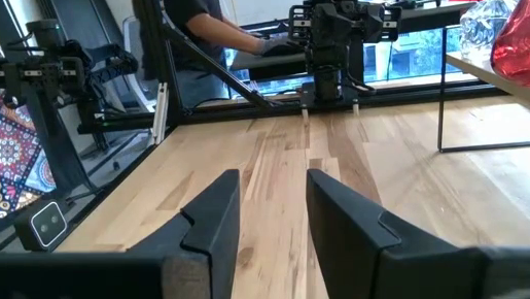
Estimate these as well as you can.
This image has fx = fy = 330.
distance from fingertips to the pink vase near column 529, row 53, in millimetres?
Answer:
294 mm.
